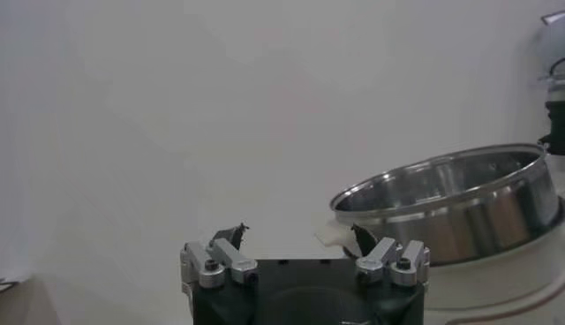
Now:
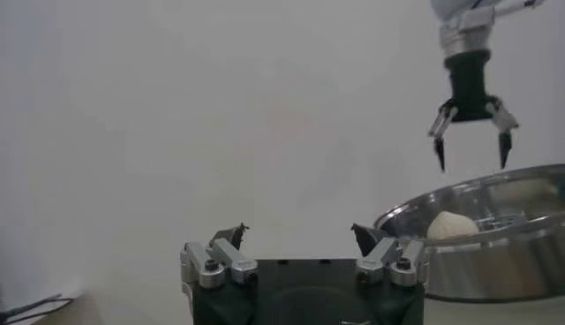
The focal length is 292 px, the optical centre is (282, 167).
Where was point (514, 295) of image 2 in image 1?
[450, 258]
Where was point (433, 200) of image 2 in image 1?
[387, 179]
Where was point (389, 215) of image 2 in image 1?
[347, 193]
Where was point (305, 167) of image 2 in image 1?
[268, 147]
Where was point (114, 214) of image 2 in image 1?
[65, 193]
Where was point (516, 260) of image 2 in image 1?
[453, 226]
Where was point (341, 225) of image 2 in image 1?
[302, 205]
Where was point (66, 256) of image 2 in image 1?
[9, 239]
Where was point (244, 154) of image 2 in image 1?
[207, 132]
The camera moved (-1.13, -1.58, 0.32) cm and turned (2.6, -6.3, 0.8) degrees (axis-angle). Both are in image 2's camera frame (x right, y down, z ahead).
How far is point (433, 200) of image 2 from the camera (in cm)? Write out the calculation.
Same point in image 1: (387, 179)
Lens distortion: small
Without the rotation = (387, 179) rotated by (-2.6, 6.3, -0.8) degrees = (426, 191)
Disparity in y = 191 - 200 = -9 px, too small to triangulate
Depth: about 54.3 cm
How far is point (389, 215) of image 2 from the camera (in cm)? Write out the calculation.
Same point in image 1: (347, 193)
Lens distortion: small
Without the rotation = (347, 193) rotated by (-2.6, 6.3, -0.8) degrees = (383, 206)
Disparity in y = 206 - 215 = -9 px, too small to triangulate
Depth: about 51.1 cm
